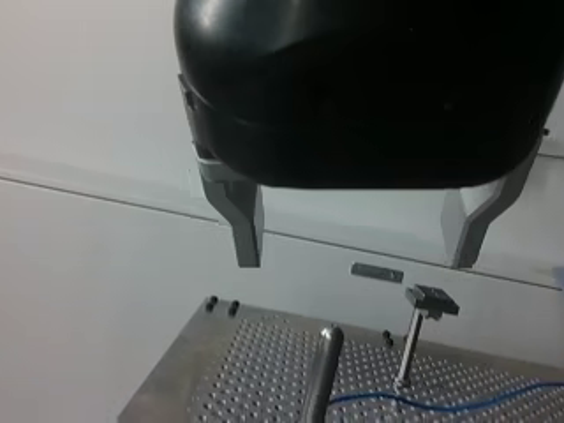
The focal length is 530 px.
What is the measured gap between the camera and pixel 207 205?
130.3 cm

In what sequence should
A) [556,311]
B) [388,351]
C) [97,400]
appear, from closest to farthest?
[388,351]
[556,311]
[97,400]

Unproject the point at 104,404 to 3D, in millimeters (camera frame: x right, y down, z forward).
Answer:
(-416, 455, 1281)

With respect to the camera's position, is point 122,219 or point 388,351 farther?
point 122,219

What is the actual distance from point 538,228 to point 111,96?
1196 mm

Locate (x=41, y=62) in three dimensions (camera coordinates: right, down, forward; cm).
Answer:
(-62.1, -38.5, 144.9)

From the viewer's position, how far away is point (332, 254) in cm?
118.2

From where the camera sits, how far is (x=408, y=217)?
1448 mm

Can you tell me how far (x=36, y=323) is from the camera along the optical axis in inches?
49.28

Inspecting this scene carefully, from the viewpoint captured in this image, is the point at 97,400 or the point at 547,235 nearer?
the point at 97,400

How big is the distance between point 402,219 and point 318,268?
37.7cm

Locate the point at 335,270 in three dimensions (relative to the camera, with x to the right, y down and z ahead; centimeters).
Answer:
(12.0, 13.2, 118.5)

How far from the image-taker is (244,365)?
1.806 feet

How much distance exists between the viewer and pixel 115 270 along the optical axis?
1218mm

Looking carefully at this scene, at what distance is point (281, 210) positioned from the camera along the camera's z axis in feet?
4.743

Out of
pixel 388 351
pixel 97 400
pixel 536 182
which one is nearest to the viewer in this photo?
pixel 388 351

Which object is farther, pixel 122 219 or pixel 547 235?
pixel 547 235

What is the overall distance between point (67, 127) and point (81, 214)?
36.6 centimetres

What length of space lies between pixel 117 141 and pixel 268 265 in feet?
1.875

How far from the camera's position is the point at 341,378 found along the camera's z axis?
1.853ft

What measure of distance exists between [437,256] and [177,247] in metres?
0.596

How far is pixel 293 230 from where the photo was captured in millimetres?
1227

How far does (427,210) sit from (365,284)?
0.373 m
